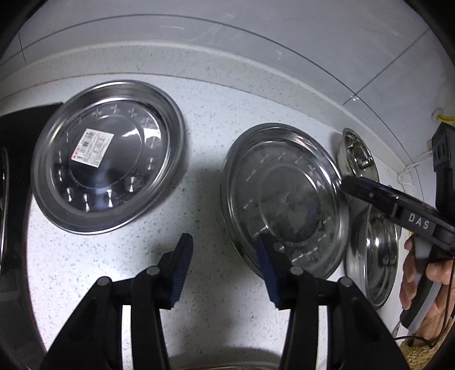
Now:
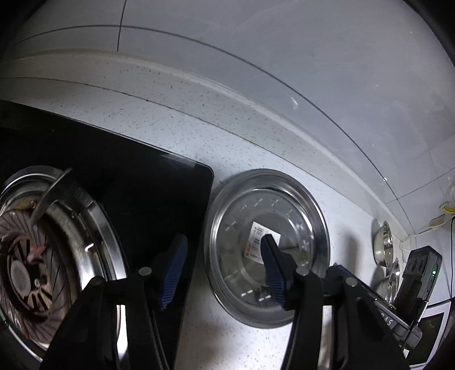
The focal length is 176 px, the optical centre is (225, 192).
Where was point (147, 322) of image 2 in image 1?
on the gripper
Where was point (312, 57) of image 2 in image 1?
out of view
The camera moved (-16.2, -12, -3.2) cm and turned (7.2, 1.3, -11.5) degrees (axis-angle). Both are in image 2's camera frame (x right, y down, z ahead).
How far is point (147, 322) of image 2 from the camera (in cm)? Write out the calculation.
Same point in image 1: it moves with the camera, so can't triangulate
Depth ≈ 4.5 cm
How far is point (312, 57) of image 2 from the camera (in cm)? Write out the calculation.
Same point in image 1: out of view, so can't triangulate
Depth ≈ 10.5 cm
